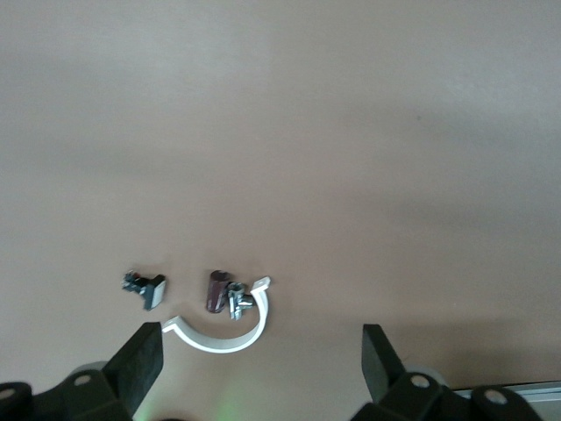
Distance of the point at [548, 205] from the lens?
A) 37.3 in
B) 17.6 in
B) 17.6 in
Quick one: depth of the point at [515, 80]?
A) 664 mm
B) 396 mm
B) 396 mm
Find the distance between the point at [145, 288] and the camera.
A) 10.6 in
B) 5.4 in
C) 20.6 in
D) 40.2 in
C) 20.6 in
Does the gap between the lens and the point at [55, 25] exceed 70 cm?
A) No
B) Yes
A) No
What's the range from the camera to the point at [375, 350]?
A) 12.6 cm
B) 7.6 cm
A) 12.6 cm
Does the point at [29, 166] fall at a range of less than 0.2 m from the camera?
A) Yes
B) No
B) No
